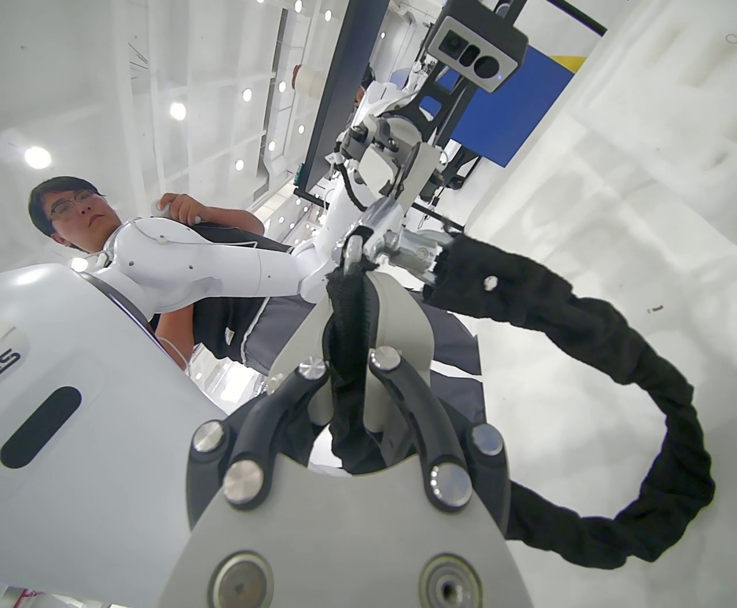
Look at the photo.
depth to pixel (70, 83): 2462 millimeters.
viewer distance to pixel (601, 392): 224 millimeters.
pixel (601, 392) to pixel (572, 571) dist: 139 millimeters.
